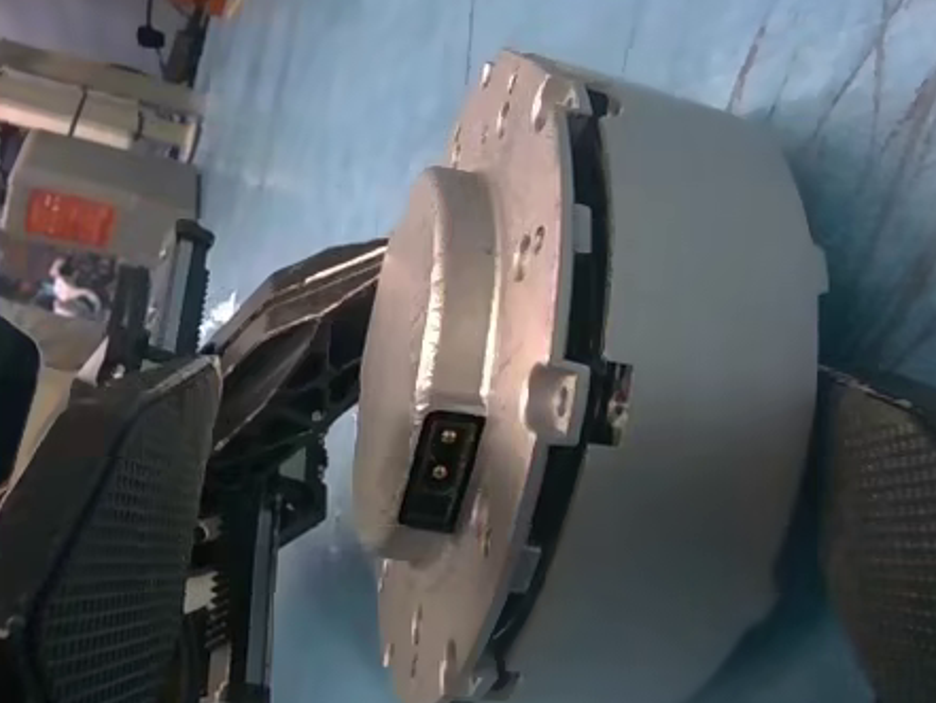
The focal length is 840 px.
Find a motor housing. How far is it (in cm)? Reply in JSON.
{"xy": [686, 415], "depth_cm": 8.5}
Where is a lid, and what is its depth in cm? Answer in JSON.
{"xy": [463, 415], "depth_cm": 9.4}
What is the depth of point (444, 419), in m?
0.094
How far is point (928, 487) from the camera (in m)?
0.072
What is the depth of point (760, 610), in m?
0.095
